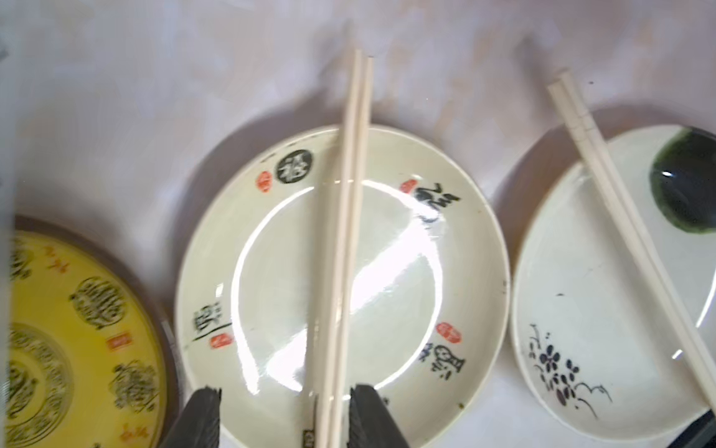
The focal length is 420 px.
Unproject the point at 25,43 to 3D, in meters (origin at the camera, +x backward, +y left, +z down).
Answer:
(-0.141, 0.135, -0.068)

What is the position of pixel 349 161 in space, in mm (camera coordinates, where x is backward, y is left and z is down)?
(-172, 5, -25)

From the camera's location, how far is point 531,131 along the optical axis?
22.4 centimetres

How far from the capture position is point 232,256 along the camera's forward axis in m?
0.18

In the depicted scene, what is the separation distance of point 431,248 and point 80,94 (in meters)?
0.17

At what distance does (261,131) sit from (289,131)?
1.3cm

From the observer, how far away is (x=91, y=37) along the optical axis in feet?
0.49

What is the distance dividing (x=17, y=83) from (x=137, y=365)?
4.91 inches

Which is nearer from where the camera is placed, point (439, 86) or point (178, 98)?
point (178, 98)

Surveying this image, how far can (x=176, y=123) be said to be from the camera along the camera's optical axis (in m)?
0.17

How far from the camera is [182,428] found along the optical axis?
0.257 feet

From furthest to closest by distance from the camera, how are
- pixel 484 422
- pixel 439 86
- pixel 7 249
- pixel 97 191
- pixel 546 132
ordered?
pixel 484 422 > pixel 546 132 > pixel 439 86 > pixel 97 191 > pixel 7 249

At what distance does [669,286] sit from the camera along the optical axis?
0.771 ft

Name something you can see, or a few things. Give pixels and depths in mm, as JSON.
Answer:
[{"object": "oval plate", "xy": [607, 324], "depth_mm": 257}, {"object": "yellow plate", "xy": [103, 376], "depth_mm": 176}]

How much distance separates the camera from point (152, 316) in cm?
16.9

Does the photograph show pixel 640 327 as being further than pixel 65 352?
Yes

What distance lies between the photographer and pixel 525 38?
0.696 ft

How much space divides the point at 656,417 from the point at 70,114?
0.32 metres
